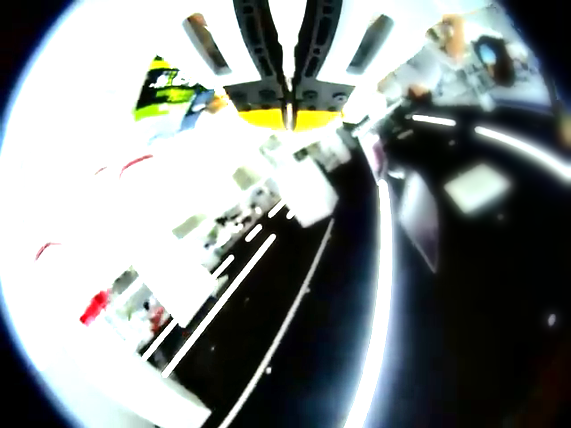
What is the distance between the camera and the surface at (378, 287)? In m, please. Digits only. 1.91
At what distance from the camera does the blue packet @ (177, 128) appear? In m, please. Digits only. 0.21
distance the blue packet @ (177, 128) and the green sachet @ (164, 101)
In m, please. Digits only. 0.07
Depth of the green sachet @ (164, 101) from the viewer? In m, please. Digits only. 0.14
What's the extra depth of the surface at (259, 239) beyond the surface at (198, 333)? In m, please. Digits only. 1.76
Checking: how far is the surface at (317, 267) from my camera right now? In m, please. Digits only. 3.45
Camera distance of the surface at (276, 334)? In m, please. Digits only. 2.60
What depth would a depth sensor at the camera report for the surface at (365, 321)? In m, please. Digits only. 1.96
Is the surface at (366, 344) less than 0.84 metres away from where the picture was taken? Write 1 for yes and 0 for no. 0
